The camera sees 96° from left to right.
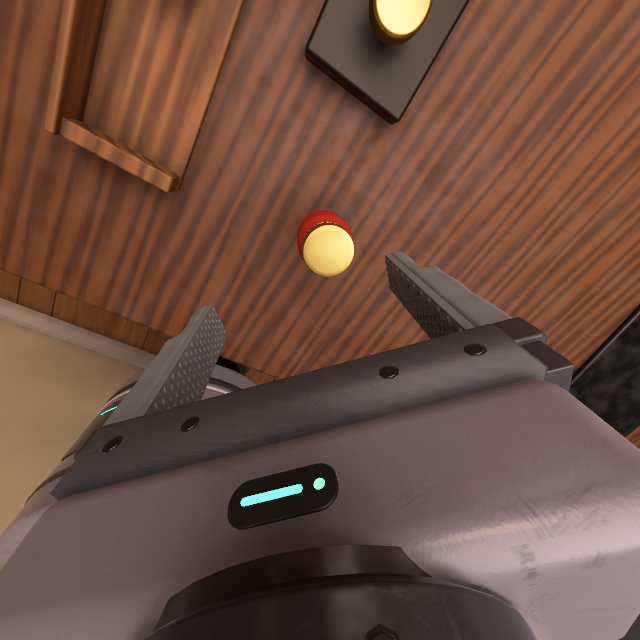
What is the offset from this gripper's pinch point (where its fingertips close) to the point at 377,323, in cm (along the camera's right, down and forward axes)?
(11.1, 2.1, 31.8)

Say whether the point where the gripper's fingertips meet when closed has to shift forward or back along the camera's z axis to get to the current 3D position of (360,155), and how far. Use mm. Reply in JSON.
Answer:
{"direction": "forward", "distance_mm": 198}

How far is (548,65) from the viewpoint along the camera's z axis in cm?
35.4

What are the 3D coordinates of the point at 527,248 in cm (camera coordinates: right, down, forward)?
(33.2, -11.4, 46.1)

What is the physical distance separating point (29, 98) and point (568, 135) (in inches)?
26.51

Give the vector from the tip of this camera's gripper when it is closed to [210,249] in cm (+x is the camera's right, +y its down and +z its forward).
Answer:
(-15.0, -8.8, 23.9)

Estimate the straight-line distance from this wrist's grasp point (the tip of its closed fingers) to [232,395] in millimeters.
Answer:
114

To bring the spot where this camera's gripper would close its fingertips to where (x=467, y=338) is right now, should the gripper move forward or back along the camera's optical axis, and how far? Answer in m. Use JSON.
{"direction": "back", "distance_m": 0.113}

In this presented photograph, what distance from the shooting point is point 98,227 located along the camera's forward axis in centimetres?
39.8

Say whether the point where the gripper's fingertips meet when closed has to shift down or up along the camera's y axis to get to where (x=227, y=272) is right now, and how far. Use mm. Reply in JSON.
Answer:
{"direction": "up", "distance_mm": 58}

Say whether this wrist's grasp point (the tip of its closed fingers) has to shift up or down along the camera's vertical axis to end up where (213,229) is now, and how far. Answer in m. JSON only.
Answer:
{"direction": "up", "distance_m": 0.114}

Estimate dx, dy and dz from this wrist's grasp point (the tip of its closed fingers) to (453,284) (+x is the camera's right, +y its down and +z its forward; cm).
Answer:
(6.6, 0.0, -6.5)

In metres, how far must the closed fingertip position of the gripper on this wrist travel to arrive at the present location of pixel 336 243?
0.110

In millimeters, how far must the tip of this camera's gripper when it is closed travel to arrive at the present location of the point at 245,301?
301

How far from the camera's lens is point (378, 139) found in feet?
1.234

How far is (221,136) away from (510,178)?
39.9 centimetres

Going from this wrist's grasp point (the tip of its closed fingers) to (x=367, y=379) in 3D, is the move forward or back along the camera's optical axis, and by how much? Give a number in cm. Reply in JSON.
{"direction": "back", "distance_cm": 11.6}

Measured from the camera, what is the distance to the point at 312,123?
1.190 feet

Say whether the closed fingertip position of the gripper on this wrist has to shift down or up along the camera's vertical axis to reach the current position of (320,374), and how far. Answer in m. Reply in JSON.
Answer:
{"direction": "down", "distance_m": 0.029}

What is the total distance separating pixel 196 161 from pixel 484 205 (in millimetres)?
407
